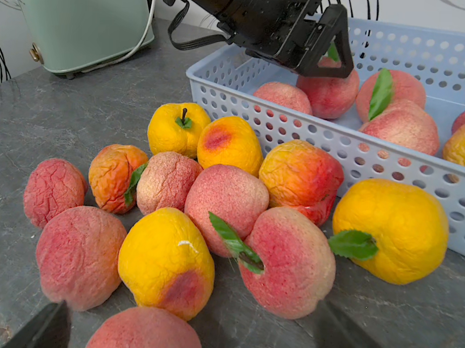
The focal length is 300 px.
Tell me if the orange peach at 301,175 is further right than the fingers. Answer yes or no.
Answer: Yes
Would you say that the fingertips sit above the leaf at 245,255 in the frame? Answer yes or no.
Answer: No
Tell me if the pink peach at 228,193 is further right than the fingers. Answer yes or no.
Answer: Yes
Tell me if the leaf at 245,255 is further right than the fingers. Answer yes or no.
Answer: Yes
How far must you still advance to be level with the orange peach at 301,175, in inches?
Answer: ~6 inches
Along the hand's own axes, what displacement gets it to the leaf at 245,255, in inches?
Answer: Right 1 inch, down 3 inches and forward 4 inches
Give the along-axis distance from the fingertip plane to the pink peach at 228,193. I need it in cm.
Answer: ~12 centimetres
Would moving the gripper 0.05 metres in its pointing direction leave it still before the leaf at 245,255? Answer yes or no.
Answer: Yes
